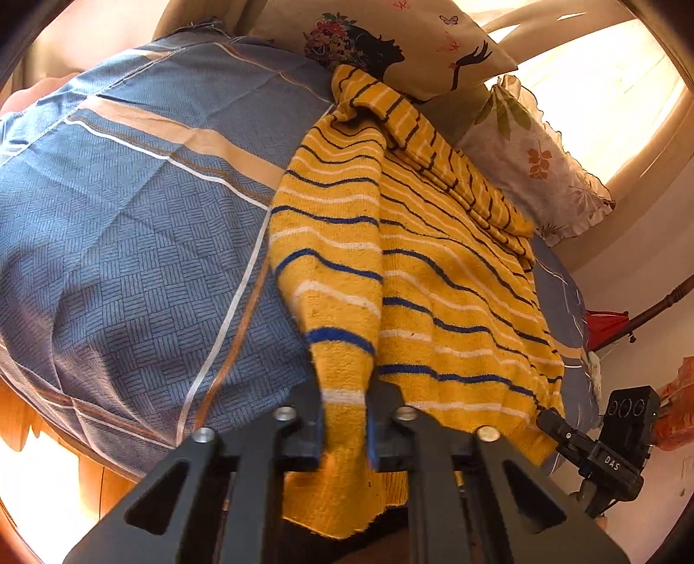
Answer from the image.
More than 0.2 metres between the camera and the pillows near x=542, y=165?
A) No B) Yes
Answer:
B) Yes
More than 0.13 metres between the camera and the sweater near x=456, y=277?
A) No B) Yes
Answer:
B) Yes
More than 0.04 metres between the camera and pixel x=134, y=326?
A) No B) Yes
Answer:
B) Yes
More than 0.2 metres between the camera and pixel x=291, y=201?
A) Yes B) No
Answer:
B) No
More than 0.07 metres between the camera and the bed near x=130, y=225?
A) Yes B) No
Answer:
A) Yes
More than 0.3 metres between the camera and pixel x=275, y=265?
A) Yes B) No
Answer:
B) No
